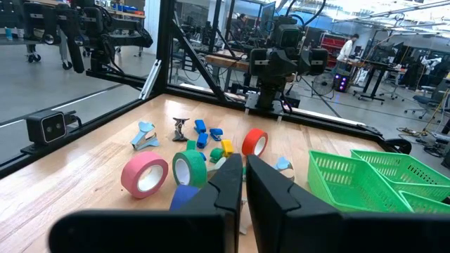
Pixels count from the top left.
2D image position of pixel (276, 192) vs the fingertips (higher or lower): lower
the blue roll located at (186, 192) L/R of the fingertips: left
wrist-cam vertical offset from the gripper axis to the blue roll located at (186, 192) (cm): 10.7 down
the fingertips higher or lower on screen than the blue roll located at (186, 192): higher
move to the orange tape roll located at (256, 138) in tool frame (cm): 5.3 right, then 12.3 down, then 31.7 forward
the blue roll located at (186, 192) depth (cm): 26.2
